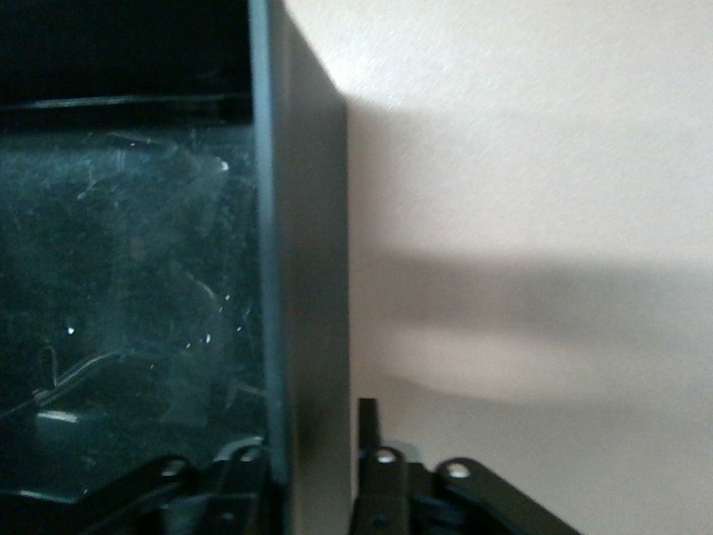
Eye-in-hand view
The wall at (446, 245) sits 18 cm from the camera.
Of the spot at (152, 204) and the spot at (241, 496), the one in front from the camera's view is the spot at (241, 496).
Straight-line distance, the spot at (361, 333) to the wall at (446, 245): 5 cm.
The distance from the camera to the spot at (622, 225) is 16 cm.
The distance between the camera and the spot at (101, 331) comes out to 21 cm.
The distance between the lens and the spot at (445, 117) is 17 cm.
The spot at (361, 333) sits 19 cm from the camera.
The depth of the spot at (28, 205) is 21 cm.
